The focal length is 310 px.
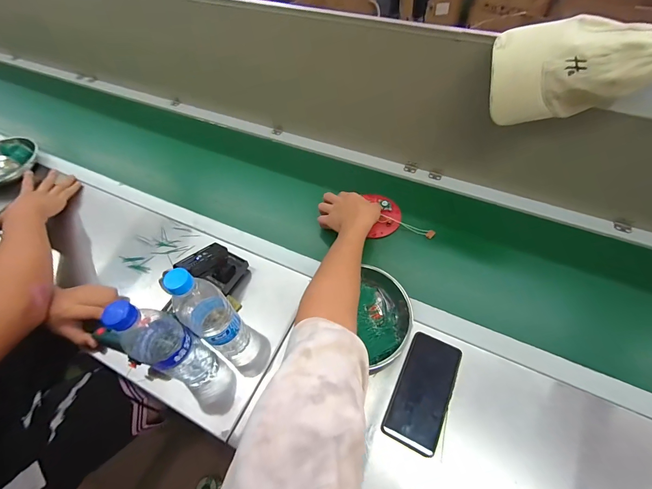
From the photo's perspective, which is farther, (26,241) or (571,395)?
(26,241)

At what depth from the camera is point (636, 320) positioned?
71.0 centimetres

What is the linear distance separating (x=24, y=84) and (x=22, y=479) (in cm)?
132.8

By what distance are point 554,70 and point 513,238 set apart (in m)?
0.390

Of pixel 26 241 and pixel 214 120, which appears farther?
pixel 214 120

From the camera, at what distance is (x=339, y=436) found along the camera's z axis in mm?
225

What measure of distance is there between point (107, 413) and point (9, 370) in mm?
202

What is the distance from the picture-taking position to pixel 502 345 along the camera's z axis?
1.721 feet

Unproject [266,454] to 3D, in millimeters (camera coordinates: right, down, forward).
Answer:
(-41, 145, 215)

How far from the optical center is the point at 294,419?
0.245 metres

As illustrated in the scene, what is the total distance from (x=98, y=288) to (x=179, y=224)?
7.90 inches

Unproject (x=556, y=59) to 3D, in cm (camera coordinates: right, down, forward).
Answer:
(34.9, -28.1, 47.3)

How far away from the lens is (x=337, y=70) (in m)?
1.023

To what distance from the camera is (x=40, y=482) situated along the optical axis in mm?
588

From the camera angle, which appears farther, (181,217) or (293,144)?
(293,144)

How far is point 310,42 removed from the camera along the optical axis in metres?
1.009

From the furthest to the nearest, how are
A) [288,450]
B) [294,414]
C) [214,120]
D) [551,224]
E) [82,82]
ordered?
[82,82] → [214,120] → [551,224] → [294,414] → [288,450]

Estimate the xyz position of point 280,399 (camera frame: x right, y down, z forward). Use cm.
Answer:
(-3.8, 12.9, 25.9)

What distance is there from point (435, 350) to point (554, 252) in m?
0.447

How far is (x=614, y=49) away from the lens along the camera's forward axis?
44.6 cm

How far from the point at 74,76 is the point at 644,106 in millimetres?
1625

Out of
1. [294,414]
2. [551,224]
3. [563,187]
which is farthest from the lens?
[563,187]

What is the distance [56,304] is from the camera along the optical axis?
0.537 m
